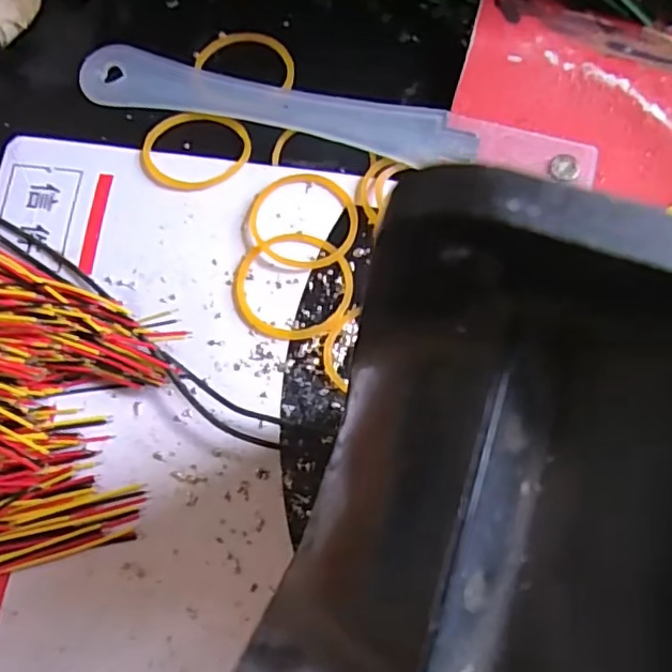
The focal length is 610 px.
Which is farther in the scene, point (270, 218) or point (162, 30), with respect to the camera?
point (162, 30)

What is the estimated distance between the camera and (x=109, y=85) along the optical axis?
0.615 feet

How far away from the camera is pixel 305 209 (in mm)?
172

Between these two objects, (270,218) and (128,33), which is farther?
(128,33)

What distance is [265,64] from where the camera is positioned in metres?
0.191

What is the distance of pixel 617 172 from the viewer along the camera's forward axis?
176mm

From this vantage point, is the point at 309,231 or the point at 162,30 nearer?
the point at 309,231

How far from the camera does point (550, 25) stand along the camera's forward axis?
0.185 m

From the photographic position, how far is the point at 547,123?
7.07 inches

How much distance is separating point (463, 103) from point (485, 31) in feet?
0.076

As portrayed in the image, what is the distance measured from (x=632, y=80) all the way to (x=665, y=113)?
1.4cm

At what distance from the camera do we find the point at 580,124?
179mm

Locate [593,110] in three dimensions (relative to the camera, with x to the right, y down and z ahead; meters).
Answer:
(0.076, -0.066, 0.180)

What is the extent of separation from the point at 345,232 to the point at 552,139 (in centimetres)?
6.7

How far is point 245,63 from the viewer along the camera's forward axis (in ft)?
0.628

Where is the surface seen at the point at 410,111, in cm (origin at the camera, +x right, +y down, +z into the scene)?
(2.2, -6.6, 18.1)

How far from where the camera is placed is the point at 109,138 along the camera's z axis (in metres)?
0.184

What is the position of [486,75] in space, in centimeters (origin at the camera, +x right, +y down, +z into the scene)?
(4.4, -7.7, 18.1)

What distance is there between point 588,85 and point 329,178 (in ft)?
0.269

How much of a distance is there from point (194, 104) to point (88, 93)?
0.107ft
